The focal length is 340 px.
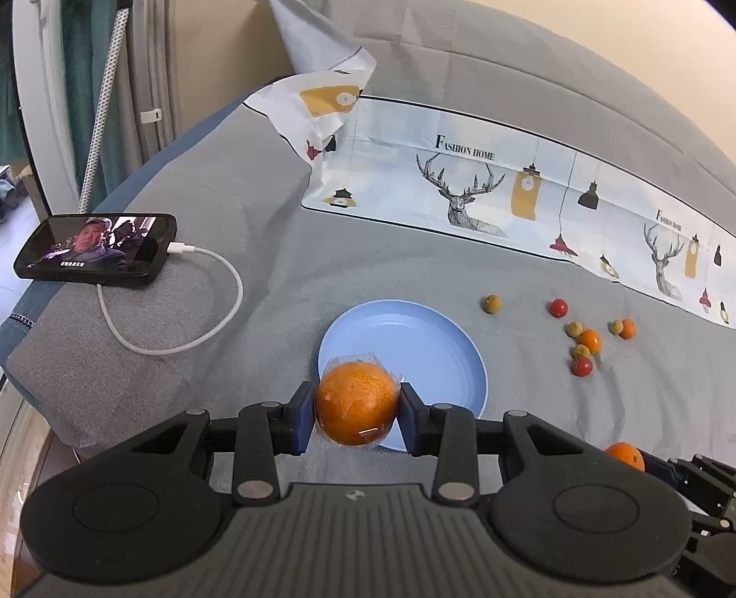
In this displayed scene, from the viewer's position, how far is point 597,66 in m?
0.452

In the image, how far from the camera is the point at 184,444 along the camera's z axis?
0.240 ft

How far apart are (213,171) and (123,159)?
1.806ft

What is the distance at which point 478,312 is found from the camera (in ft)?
1.588

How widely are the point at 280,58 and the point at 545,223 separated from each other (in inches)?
29.21

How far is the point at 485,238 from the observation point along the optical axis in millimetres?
605

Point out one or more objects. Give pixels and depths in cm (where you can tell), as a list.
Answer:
- light blue plate (414, 341): 42.1 cm
- phone (97, 250): 21.5 cm
- grey cloth (258, 257): 38.0 cm
- white cable (218, 327)

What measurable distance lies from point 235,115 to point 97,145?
335 millimetres

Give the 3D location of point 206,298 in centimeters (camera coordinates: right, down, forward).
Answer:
(-12.5, -0.7, 26.2)

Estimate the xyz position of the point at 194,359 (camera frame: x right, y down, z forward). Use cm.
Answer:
(-13.2, 4.2, 25.1)

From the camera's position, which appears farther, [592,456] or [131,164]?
[131,164]

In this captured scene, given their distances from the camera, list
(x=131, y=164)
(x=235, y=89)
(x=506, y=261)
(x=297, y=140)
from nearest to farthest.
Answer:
(x=297, y=140) → (x=506, y=261) → (x=131, y=164) → (x=235, y=89)

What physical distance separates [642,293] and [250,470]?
863 millimetres

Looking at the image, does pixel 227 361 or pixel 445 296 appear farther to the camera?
pixel 445 296

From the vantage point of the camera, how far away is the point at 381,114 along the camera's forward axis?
1.939 feet

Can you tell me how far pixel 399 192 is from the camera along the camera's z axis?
0.654m

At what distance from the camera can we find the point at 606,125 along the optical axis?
0.521 meters

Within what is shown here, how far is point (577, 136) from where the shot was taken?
1.820 ft
